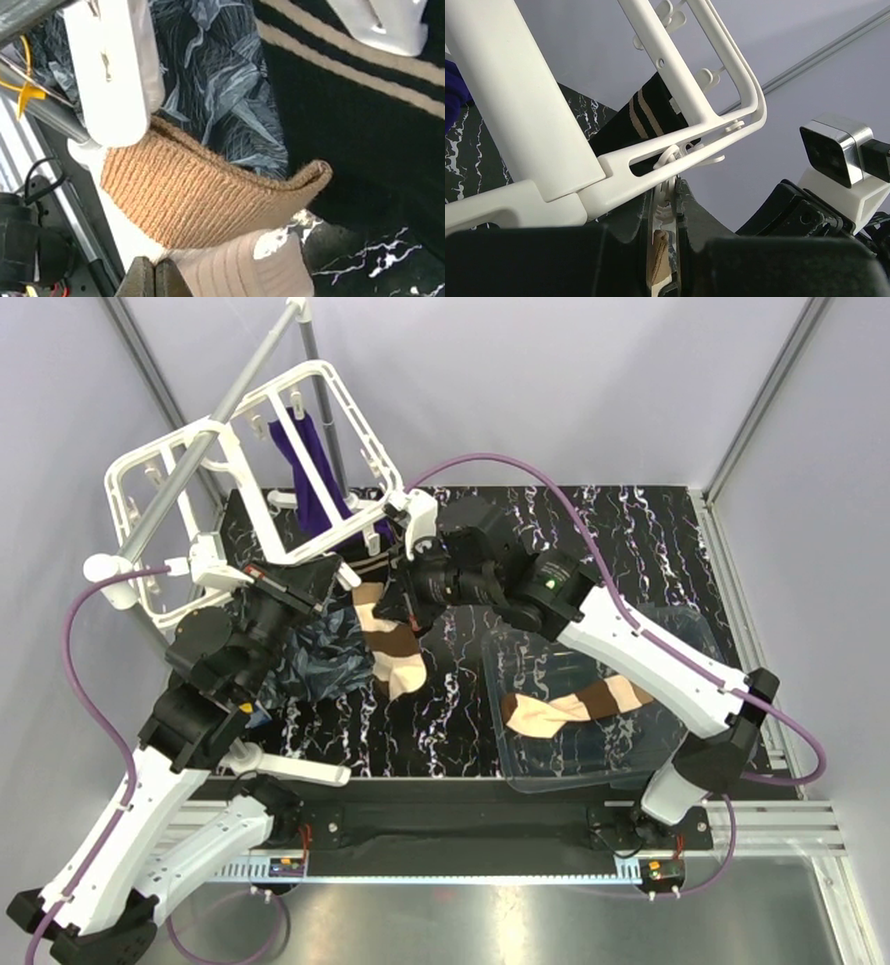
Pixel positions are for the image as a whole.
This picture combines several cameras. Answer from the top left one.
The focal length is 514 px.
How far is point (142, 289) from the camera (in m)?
0.113
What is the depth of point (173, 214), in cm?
13.3
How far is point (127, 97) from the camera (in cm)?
11.1
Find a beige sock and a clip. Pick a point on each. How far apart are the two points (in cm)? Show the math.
Beige sock: pixel (201, 190), depth: about 12.9 cm
Clip: pixel (117, 66), depth: about 10.9 cm
Gap across the image: about 3.3 cm
Depth gap = 12.9 - 10.9 = 2.0 cm
Distance = sqrt(gap across the image^2 + depth gap^2) = sqrt(3.3^2 + 2.0^2) = 3.9 cm
